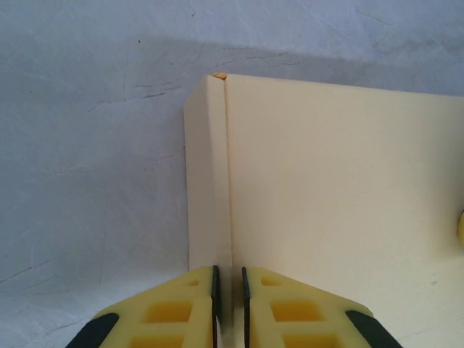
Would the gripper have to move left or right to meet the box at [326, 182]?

Looks like right.

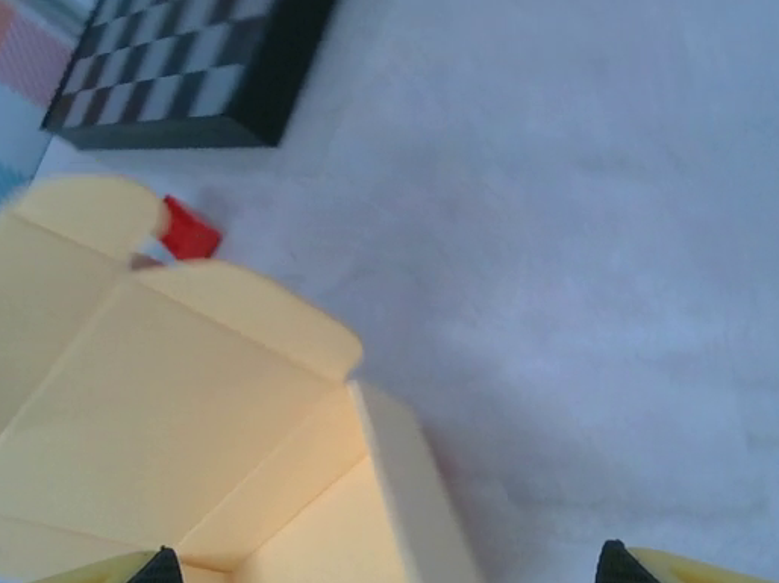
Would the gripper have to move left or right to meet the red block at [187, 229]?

Looks like left.

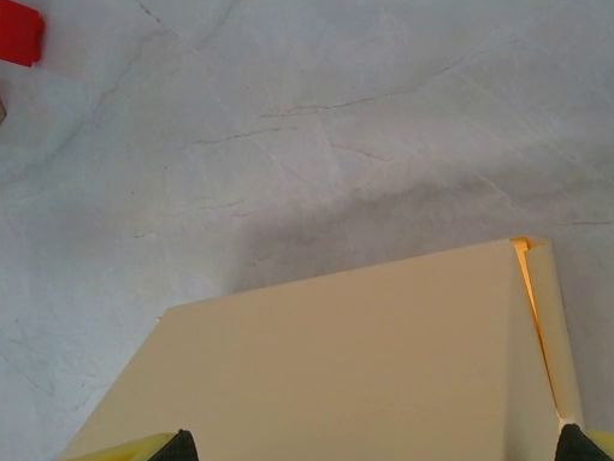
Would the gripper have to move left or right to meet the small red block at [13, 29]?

Looks like left.

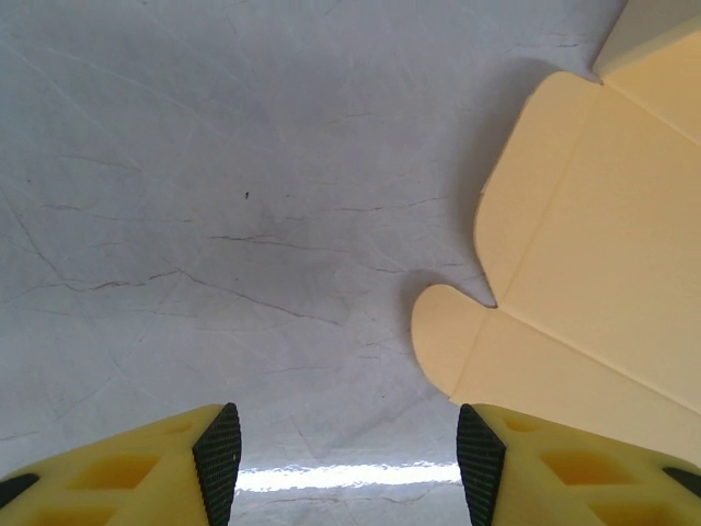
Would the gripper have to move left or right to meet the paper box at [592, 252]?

Looks like right.

